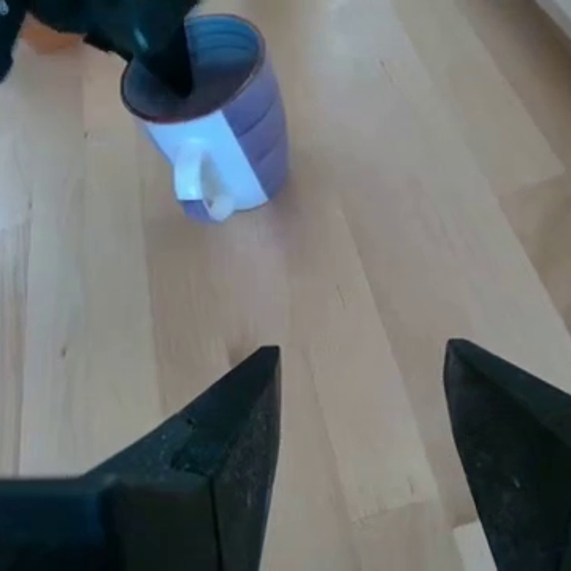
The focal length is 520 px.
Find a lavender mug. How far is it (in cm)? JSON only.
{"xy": [218, 129], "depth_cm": 27.2}
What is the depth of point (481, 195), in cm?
32.4
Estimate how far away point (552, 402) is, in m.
0.076
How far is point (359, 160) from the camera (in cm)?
35.9
